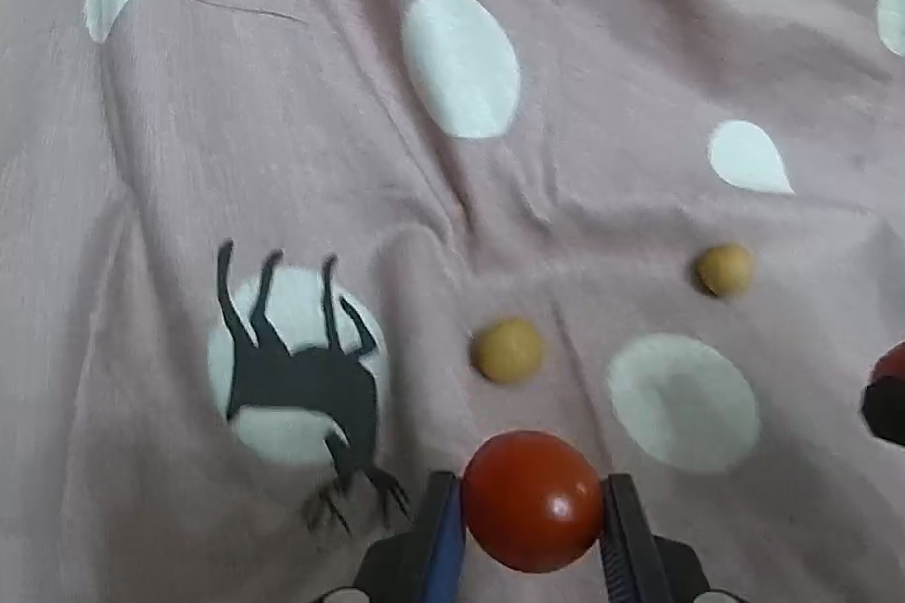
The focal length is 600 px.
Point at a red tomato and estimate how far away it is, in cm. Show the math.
Pixel: (534, 498)
Opposite edges: (532, 431), (532, 572)
Size in the image = 572 - 431 = 141 px
Actual size ≈ 2.7 cm
Depth = focal length * actual size / size in the image = 600 * 2.7 / 141 = 11.5 cm
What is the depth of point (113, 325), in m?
0.175
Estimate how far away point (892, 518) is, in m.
0.227
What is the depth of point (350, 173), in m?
0.221
